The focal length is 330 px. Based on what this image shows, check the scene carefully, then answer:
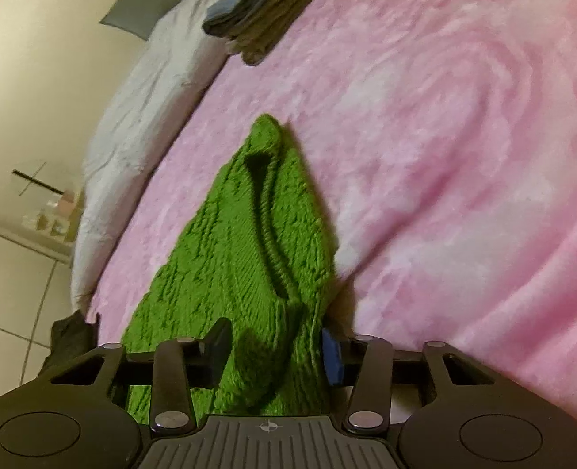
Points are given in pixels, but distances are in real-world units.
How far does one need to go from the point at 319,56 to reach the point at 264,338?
0.967 ft

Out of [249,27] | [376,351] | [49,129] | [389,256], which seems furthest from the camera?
[49,129]

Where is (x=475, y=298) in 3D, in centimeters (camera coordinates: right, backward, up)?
(6.6, -10.1, -2.1)

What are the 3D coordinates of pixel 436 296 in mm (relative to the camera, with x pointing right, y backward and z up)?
(57, -116, -23)

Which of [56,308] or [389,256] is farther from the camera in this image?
[56,308]

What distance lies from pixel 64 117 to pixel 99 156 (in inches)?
27.37

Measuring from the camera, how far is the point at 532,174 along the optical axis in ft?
0.316

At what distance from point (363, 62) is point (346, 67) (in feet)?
0.081

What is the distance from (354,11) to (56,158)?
2.258m

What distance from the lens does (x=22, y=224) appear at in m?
1.855

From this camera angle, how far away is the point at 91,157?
1483 millimetres

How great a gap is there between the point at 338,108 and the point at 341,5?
18.8 cm

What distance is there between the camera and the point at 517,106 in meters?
0.108

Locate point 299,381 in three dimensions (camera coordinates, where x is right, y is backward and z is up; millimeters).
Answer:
(5, -124, -59)

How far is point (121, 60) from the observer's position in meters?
1.607

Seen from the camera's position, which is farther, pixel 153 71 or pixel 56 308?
pixel 56 308

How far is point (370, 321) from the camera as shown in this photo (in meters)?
0.137

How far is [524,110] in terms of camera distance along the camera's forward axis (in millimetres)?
105

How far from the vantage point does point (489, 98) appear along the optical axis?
0.403 ft

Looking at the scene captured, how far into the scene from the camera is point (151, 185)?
85.2cm

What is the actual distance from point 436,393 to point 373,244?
9.5cm

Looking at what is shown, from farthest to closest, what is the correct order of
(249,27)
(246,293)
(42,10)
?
(42,10), (249,27), (246,293)

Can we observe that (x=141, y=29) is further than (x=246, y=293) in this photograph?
Yes
